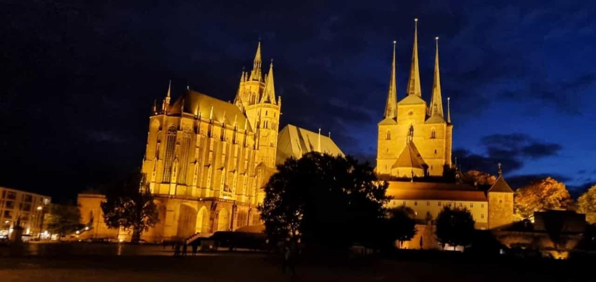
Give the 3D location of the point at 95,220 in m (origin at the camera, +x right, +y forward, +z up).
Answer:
(-28.92, 78.19, -11.42)

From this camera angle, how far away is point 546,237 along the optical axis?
230 feet

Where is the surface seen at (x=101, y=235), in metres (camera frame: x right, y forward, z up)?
(-27.21, 76.00, -13.10)

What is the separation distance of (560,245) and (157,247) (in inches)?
1955

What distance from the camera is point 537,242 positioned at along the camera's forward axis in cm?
7019

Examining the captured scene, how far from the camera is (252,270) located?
25.8 meters

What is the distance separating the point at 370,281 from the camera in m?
22.1

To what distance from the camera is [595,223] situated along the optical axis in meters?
72.9

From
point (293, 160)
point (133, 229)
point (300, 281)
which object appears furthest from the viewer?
point (133, 229)

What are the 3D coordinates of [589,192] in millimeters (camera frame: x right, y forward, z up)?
(42166, 79375, -7483)

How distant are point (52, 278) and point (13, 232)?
2933 centimetres

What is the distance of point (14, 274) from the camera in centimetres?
1836

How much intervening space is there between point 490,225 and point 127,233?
5131 centimetres

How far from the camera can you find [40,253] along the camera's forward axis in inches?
1300

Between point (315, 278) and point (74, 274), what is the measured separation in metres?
9.03

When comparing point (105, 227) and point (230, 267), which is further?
point (105, 227)

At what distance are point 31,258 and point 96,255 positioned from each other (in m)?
5.86

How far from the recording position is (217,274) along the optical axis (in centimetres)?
2192

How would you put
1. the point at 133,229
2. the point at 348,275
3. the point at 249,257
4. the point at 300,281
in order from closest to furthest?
1. the point at 300,281
2. the point at 348,275
3. the point at 249,257
4. the point at 133,229

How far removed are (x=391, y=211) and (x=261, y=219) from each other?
26300 millimetres

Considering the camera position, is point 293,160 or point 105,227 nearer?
point 293,160

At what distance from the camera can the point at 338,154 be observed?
50812 millimetres

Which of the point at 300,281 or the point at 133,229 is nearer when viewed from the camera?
the point at 300,281
